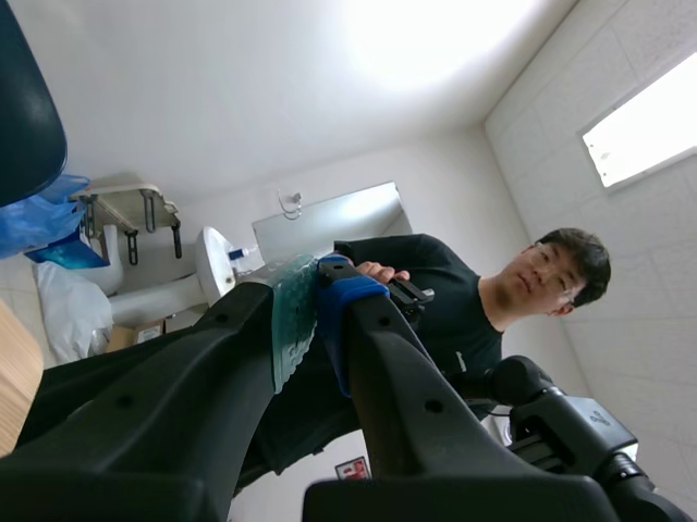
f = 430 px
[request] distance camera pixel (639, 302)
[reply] About 6.4ft.
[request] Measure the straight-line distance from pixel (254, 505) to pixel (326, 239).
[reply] About 5.3ft.
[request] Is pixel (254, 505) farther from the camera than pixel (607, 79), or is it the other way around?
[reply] Pixel (254, 505).
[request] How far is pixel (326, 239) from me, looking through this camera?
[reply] About 9.5ft.
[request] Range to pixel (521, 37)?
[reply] About 6.1ft.
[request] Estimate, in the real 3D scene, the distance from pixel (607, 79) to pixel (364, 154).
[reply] About 4.5ft.
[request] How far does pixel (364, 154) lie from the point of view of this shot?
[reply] About 8.8ft.
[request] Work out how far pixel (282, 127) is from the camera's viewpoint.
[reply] About 6.6ft.
